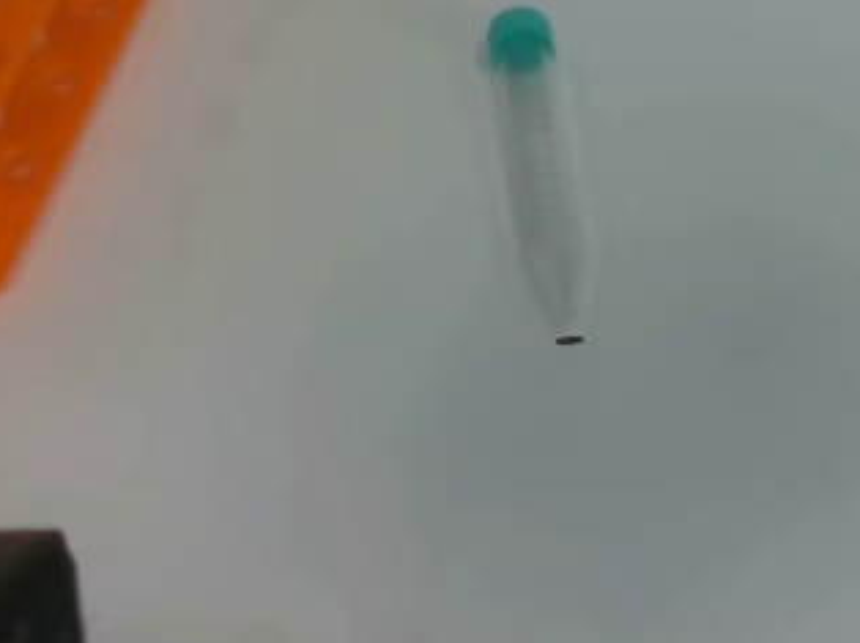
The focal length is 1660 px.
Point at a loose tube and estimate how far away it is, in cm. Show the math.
Position in the image: (540, 176)
Endpoints: (504, 181), (577, 170)
Apparent size = sqrt((577 - 504)^2 + (181 - 170)^2) = 74 px
Physical size ≈ 2.3 cm
Depth = focal length * physical size / apparent size = 1660 * 2.3 / 74 = 51.6 cm
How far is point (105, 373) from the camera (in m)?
0.458
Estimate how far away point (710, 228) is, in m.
0.500
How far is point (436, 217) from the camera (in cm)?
49.8
